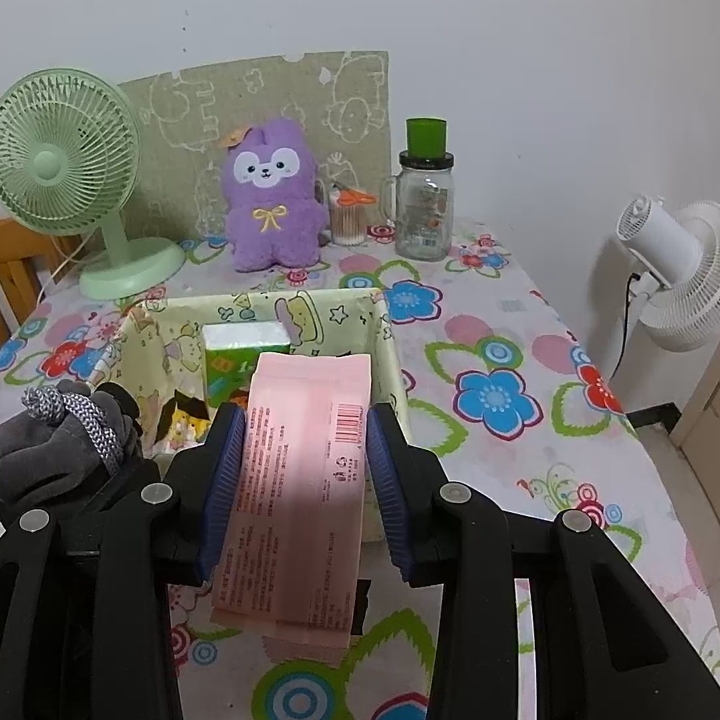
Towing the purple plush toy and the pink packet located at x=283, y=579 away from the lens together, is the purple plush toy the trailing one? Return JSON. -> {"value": "no"}
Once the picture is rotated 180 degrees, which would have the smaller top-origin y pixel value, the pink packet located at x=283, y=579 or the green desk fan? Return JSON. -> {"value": "the pink packet"}
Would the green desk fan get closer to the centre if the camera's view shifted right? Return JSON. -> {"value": "no"}
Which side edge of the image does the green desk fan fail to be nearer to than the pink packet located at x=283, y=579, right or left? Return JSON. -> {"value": "right"}
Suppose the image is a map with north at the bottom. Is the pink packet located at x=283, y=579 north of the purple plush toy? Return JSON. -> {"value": "yes"}
